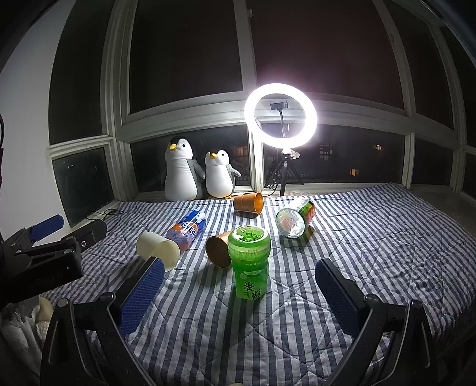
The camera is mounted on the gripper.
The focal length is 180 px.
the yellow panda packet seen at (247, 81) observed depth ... Not in view.
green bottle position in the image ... (249, 261)
